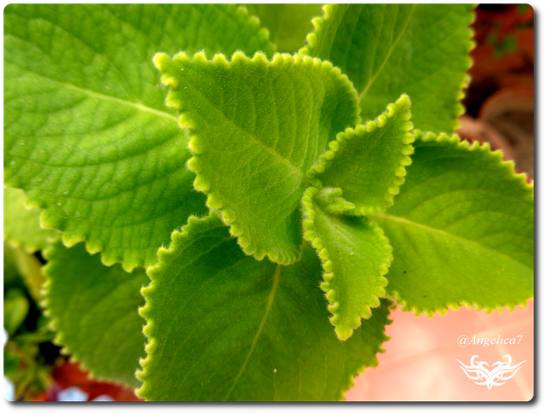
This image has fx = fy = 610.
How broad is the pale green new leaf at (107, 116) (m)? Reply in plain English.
Something like 0.054 meters.
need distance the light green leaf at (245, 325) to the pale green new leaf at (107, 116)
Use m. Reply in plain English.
0.055 meters or so.
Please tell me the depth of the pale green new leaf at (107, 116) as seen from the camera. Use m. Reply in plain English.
I'd estimate 0.134 meters.
